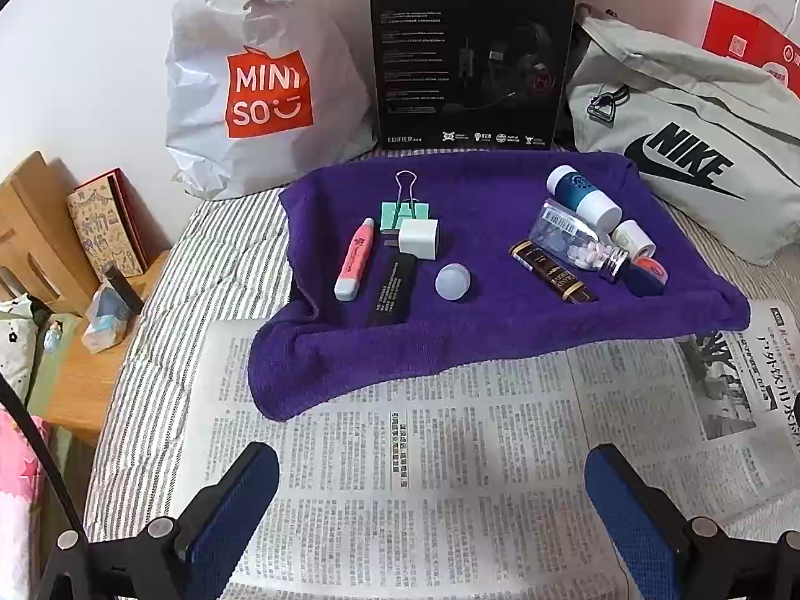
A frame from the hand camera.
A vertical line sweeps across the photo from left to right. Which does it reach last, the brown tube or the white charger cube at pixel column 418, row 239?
the brown tube
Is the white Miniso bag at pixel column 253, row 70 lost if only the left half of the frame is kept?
no
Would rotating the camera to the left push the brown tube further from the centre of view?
yes
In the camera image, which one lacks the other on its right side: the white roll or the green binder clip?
the white roll
